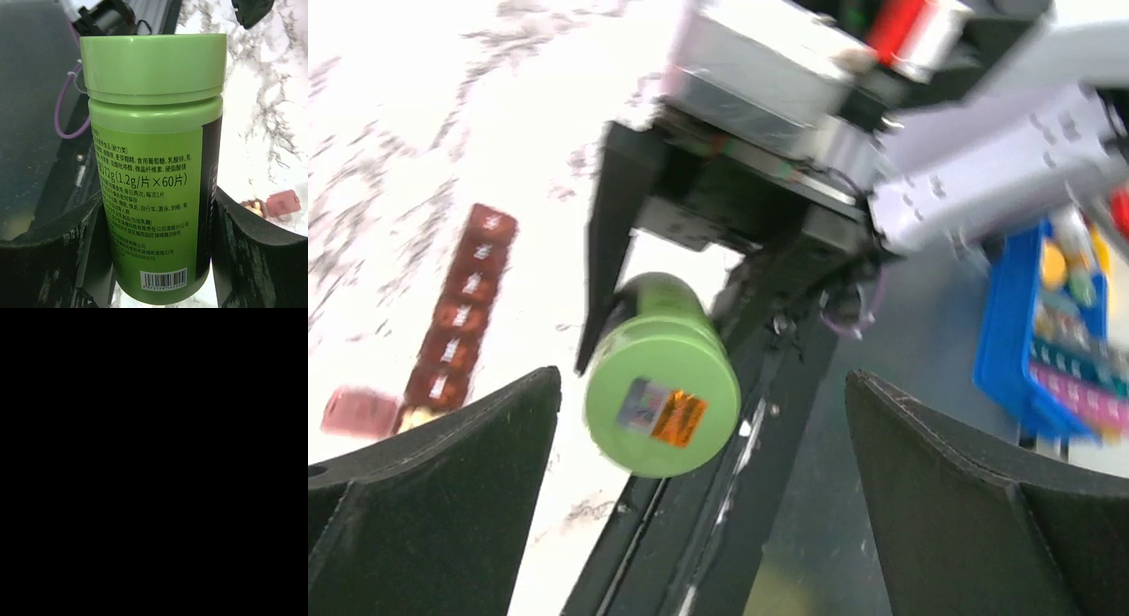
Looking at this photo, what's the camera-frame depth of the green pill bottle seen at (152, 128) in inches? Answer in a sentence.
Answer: The range from the camera to the green pill bottle seen at (152, 128) is 2.9 inches.
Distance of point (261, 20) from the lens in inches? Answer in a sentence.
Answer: Judging by eye, point (261, 20) is 18.9 inches from the camera.
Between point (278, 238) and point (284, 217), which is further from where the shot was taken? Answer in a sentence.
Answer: In terms of distance to the camera, between point (284, 217) and point (278, 238) the larger belongs to point (284, 217).
